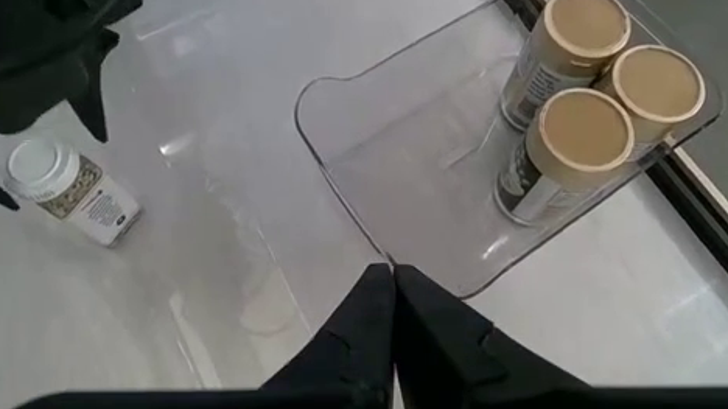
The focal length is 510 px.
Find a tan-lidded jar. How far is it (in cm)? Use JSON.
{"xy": [579, 36], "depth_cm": 33.4}
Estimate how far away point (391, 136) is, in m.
0.438
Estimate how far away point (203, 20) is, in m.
0.484
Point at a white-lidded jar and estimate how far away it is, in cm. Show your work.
Position in the image: (56, 179)
Endpoints: (56, 216), (89, 159)
Size in the image = sqrt((89 - 56)^2 + (216 - 159)^2) = 66 px
True size: about 4.3 cm
Depth = focal length * true size / size in the image = 510 * 4.3 / 66 = 33.2 cm
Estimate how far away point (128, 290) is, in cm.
39.0
